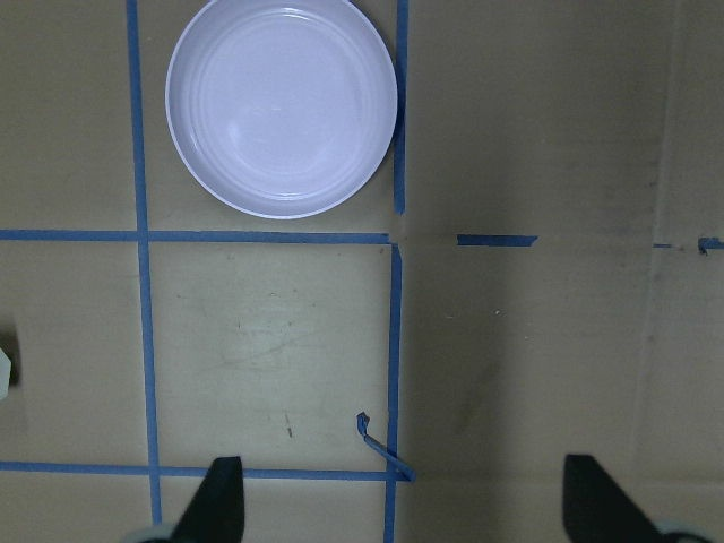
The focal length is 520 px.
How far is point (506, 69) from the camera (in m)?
0.46
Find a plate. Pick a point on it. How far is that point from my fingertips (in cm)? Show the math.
Where the fingertips would meet: pixel (405, 461), depth ≈ 16.0 cm
Plate: pixel (283, 87), depth ≈ 46.4 cm
Ahead = object depth - fingertip depth = 46.4 - 16.0 = 30.4 cm
Right of the fingertips ≈ -8.6 cm
Down from the fingertips ≈ -22.1 cm
Straight-line distance = sqrt(ahead^2 + right^2 + down^2) = sqrt(30.4^2 + (-8.6)^2 + (-22.1)^2) = 38.6 cm
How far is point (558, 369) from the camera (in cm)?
50.8
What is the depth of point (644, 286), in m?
0.49
